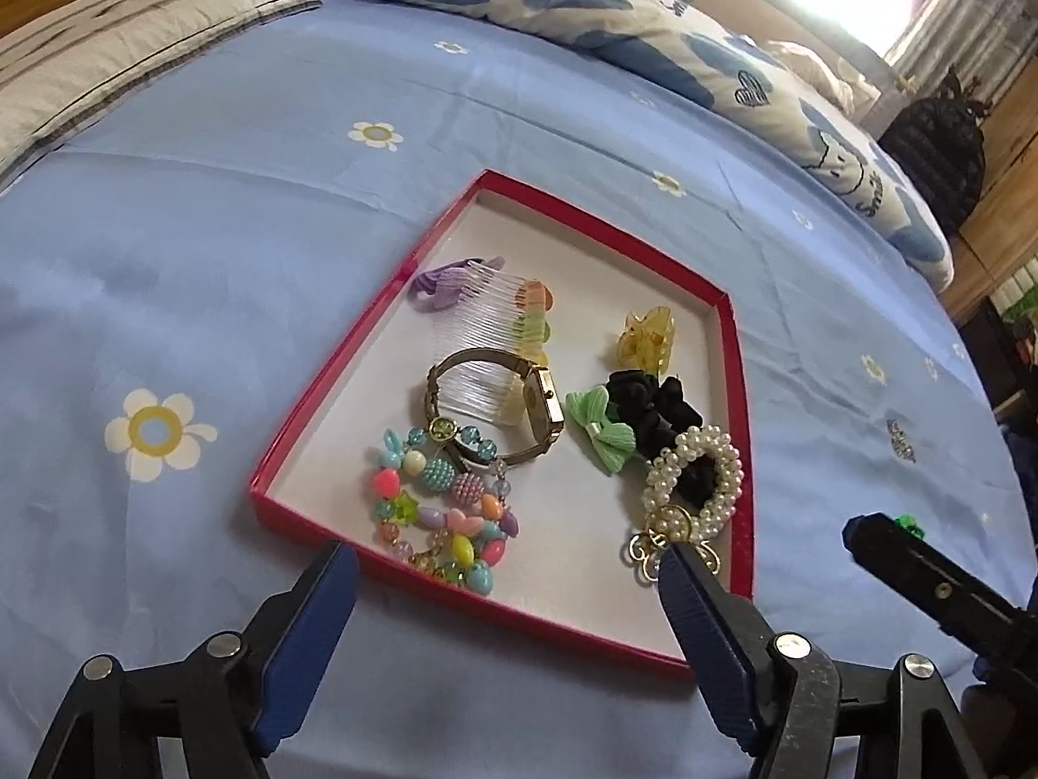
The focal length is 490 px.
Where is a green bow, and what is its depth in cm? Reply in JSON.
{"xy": [611, 437], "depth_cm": 23.6}
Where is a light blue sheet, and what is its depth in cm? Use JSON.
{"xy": [467, 770], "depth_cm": 13.9}
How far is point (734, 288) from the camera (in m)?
0.404
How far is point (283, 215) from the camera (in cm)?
25.9
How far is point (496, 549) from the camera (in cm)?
18.4
